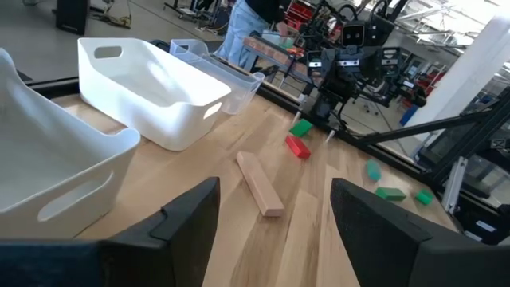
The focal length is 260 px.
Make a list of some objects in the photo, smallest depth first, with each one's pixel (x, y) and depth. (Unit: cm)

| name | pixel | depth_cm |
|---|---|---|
| white plastic bin | [60, 174] | 25.2 |
| wooden block | [265, 196] | 34.3 |
| white plastic bin | [141, 86] | 46.7 |
| red block | [296, 144] | 52.8 |
| green block | [425, 197] | 58.6 |
| green block | [373, 170] | 60.5 |
| green block | [301, 128] | 61.8 |
| white plastic bin | [194, 53] | 62.8 |
| black speaker | [72, 16] | 280.6 |

